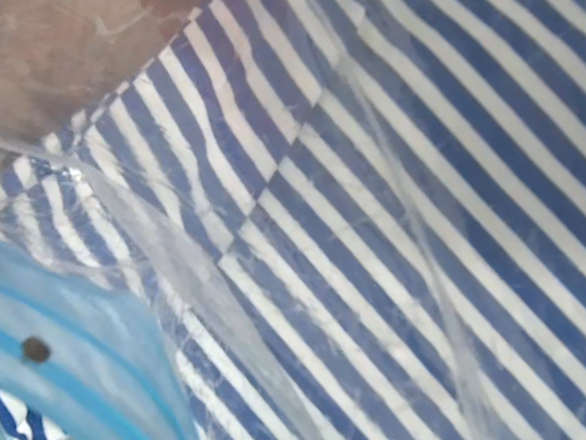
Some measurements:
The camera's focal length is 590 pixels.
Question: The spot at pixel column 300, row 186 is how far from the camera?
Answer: 16.4 cm

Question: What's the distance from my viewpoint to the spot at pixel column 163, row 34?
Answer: 16.8 cm

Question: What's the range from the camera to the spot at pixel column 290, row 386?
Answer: 16.7 cm

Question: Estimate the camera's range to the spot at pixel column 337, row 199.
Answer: 16.4 cm

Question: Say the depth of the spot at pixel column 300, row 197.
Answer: 16.4 cm

